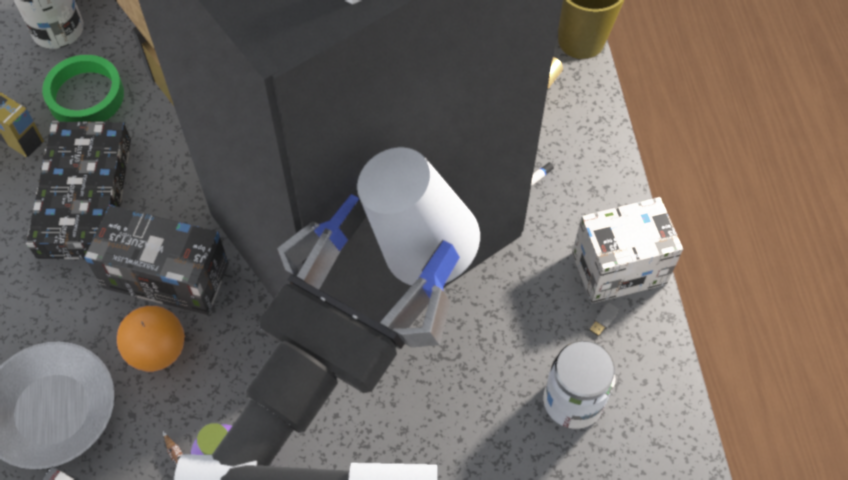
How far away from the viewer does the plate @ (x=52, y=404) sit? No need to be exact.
roughly 1.18 meters
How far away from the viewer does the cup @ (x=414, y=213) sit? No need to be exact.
roughly 0.85 meters
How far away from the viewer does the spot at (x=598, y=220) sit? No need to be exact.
roughly 1.20 meters
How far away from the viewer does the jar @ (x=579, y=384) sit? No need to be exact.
roughly 1.10 meters
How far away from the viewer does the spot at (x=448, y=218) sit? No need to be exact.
roughly 0.89 meters
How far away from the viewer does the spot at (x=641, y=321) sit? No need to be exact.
roughly 1.24 meters
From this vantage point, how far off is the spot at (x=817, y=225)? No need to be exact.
roughly 2.37 meters
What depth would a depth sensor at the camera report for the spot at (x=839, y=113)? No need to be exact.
roughly 2.51 meters
